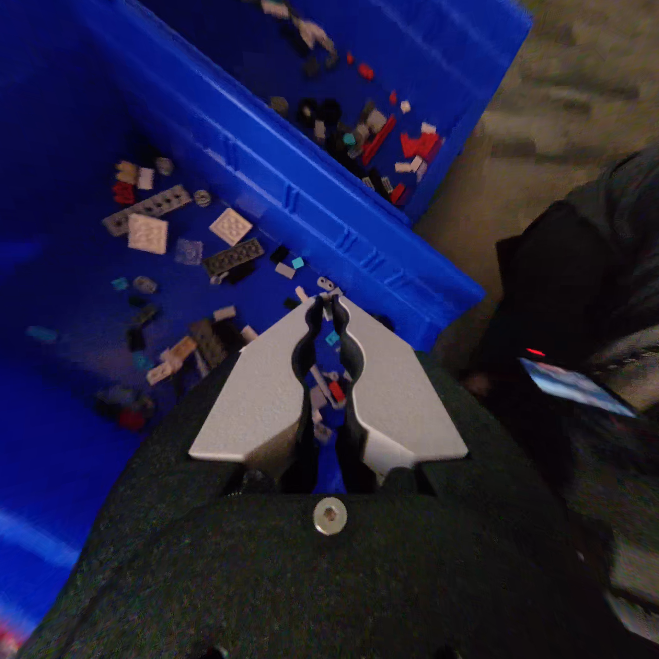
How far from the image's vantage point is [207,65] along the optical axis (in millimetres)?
143

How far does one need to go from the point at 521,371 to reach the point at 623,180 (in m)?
0.294

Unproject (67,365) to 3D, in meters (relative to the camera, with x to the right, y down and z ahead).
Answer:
(-0.182, 0.025, 0.192)

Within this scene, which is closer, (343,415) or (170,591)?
(170,591)

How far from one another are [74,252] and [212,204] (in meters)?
0.105

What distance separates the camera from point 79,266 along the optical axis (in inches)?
7.96

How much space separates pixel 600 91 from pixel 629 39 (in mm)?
631

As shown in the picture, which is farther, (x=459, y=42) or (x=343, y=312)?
(x=459, y=42)

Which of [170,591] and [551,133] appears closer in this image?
[170,591]

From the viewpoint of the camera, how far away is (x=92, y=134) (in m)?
0.188

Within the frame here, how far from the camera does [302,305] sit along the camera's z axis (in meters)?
0.123

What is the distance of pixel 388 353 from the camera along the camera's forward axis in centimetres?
9.6

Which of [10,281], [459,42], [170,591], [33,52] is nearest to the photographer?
[170,591]

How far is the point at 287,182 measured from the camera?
0.564ft

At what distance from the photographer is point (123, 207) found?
8.49 inches

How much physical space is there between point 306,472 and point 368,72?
38.4cm

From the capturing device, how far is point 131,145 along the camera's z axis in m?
0.217

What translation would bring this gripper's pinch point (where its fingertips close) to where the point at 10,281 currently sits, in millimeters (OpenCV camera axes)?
(-219, -17, 38)

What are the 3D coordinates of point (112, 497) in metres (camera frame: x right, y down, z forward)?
(-0.045, 0.035, 0.057)

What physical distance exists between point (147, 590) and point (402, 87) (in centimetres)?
39.5

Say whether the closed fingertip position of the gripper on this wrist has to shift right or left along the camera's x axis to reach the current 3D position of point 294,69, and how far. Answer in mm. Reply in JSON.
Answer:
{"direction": "left", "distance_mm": 34}

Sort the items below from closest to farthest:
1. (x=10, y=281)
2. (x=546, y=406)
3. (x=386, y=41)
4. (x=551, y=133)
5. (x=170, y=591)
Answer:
1. (x=170, y=591)
2. (x=546, y=406)
3. (x=10, y=281)
4. (x=386, y=41)
5. (x=551, y=133)

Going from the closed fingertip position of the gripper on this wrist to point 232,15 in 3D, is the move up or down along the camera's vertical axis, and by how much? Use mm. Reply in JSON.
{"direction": "up", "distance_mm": 281}

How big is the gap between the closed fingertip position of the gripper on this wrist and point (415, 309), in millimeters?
93

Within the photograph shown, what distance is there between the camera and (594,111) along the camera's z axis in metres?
1.699

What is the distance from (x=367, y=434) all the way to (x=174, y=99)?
0.216 m

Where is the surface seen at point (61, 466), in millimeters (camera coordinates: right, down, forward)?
(-129, 66, 133)
